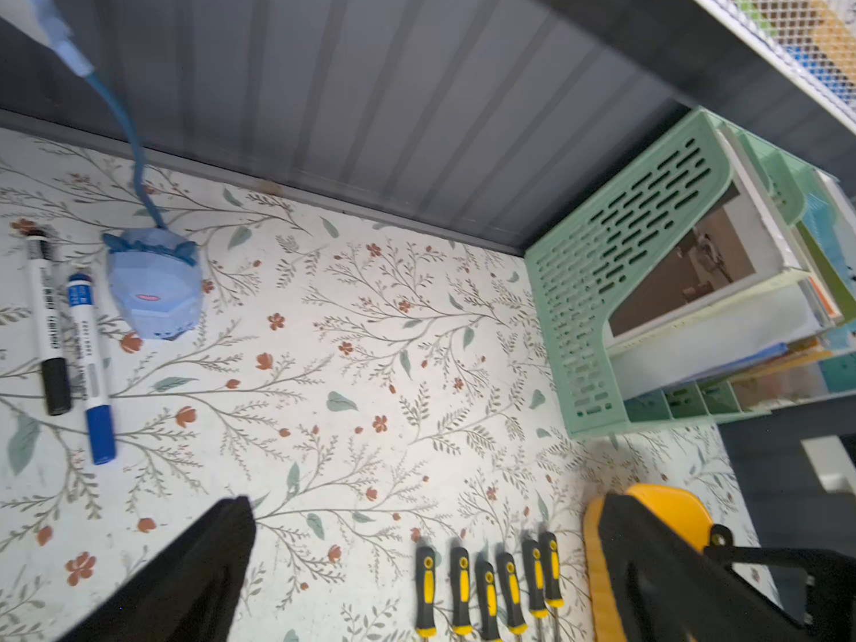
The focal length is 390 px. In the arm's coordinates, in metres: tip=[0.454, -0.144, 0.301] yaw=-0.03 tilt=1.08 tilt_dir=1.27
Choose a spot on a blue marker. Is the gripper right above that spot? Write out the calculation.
Blue marker: at (98, 410)
Where the gripper would land: (267, 537)
Gap right in the image ~ -0.135 m
Gap up in the image ~ 0.074 m
Image right, in the arm's axes = (cos(yaw), sin(yaw)) = (cos(-0.03), sin(-0.03)) = (1.000, -0.030)
Image up, in the arm's axes = (-sin(yaw), cos(yaw)) = (0.030, 1.000)
Move = gap right * image right + gap up * image up = -0.135 * (1.000, -0.030) + 0.074 * (0.030, 1.000) = (-0.133, 0.078) m
New position = tip + move = (0.454, -0.144) + (-0.133, 0.078) = (0.321, -0.066) m
Distance to move = sqrt((-0.133)**2 + 0.078**2) = 0.154 m
Lined up (within 0.02 m)? 0.154 >= 0.02, so no
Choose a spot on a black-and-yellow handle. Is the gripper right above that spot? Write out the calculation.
Black-and-yellow handle: at (423, 557)
Where the gripper would land: (267, 537)
Gap right in the image ~ 0.134 m
Gap up in the image ~ -0.013 m
Image right, in the arm's axes = (cos(yaw), sin(yaw)) = (cos(-0.03), sin(-0.03)) = (1.000, -0.030)
Image up, in the arm's axes = (-sin(yaw), cos(yaw)) = (0.030, 1.000)
Move = gap right * image right + gap up * image up = 0.134 * (1.000, -0.030) + (-0.013) * (0.030, 1.000) = (0.134, -0.017) m
New position = tip + move = (0.454, -0.144) + (0.134, -0.017) = (0.588, -0.161) m
Distance to move = sqrt(0.134**2 + (-0.017)**2) = 0.135 m
Lined up (within 0.02 m)? 0.135 >= 0.02, so no
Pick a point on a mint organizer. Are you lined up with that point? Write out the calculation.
Mint organizer: at (600, 252)
Where the gripper would land: (267, 537)
Gap right in the image ~ 0.310 m
Gap up in the image ~ 0.277 m
Image right, in the arm's axes = (cos(yaw), sin(yaw)) = (cos(-0.03), sin(-0.03)) = (1.000, -0.030)
Image up, in the arm's axes = (-sin(yaw), cos(yaw)) = (0.030, 1.000)
Move = gap right * image right + gap up * image up = 0.310 * (1.000, -0.030) + 0.277 * (0.030, 1.000) = (0.318, 0.268) m
New position = tip + move = (0.454, -0.144) + (0.318, 0.268) = (0.772, 0.124) m
Distance to move = sqrt(0.318**2 + 0.268**2) = 0.416 m
Lined up (within 0.02 m)? 0.416 >= 0.02, so no
